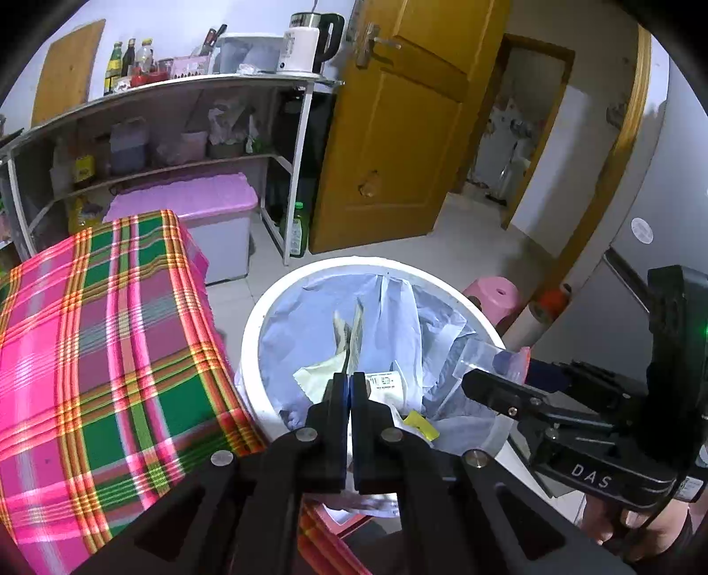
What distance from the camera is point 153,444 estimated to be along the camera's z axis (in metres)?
0.126

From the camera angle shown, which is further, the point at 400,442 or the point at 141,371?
the point at 141,371

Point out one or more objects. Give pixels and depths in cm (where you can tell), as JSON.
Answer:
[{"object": "flat greenish printed wrapper", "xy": [354, 332]}, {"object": "metal shelf", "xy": [177, 133], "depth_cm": 74.8}, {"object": "yellow door", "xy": [398, 133], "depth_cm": 93.3}, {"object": "pink-lidded box", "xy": [199, 208], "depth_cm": 68.3}, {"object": "white trash bin", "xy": [253, 336], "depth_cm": 19.7}, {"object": "green bottle", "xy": [299, 230], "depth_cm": 103.2}]

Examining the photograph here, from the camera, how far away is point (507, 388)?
0.124 meters

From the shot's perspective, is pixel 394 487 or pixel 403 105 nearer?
pixel 394 487

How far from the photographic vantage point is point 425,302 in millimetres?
313

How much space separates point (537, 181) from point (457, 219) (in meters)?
0.869

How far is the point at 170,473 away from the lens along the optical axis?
11.7cm

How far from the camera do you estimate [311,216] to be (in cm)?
108.4

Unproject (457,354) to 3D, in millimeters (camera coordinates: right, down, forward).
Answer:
(122, 52, 293)

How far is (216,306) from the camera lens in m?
0.860

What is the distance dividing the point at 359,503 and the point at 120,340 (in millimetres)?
223

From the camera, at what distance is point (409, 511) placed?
4.9 centimetres

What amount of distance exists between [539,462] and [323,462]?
3.54 inches

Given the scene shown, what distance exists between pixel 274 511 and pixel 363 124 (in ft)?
3.475

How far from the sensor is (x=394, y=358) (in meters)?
0.352

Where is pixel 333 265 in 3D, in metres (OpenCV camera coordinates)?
(-0.018, -0.046, 0.285)

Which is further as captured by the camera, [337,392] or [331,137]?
[331,137]
